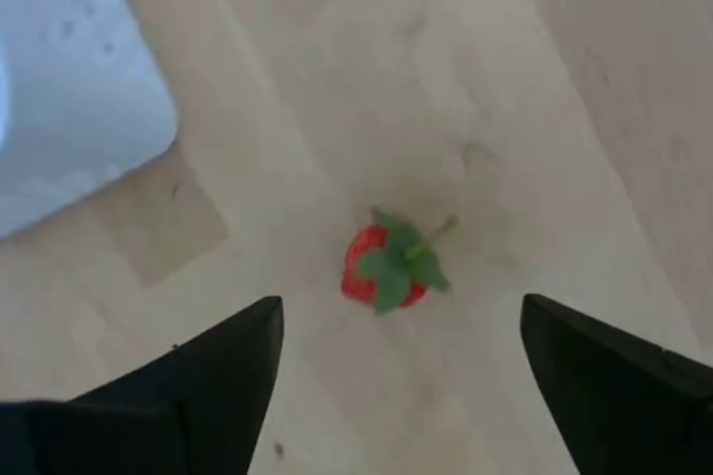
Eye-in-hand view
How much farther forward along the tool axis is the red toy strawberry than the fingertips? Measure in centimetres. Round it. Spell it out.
Four centimetres
